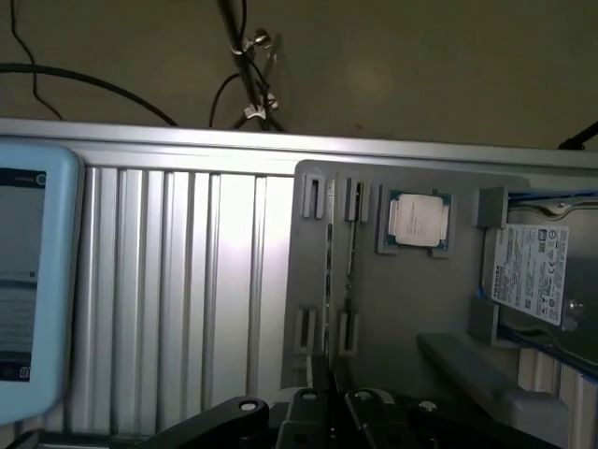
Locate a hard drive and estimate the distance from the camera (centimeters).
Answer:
(528, 271), 25.6 centimeters

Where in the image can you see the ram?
(328,267)

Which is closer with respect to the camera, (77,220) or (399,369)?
(77,220)

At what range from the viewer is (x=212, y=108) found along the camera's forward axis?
1146mm

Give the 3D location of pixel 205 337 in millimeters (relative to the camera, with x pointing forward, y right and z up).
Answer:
(326, -83, -96)

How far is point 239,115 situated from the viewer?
1.16 metres

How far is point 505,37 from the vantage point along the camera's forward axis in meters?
1.20

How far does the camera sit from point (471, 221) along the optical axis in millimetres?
320

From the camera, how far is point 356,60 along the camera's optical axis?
117.5cm

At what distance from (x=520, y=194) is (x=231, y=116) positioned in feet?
3.31

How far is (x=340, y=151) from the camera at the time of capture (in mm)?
322

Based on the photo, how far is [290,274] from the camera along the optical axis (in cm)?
31.6

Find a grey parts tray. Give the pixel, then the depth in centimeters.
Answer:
[411,309], 32.1 centimeters

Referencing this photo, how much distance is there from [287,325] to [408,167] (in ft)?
0.56

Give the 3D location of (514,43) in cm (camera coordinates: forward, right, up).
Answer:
(119.9, 71.2, 61.1)

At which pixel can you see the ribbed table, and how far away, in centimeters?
(178,282), 32.1 centimeters

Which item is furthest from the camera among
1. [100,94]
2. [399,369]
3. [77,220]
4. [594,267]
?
[100,94]

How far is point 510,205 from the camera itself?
285 mm

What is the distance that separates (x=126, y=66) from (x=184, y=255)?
1.08 meters

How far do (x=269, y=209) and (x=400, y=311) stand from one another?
145 millimetres

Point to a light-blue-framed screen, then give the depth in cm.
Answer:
(28, 271), 28.4 cm

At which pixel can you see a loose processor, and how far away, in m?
[417, 220], 0.305 m
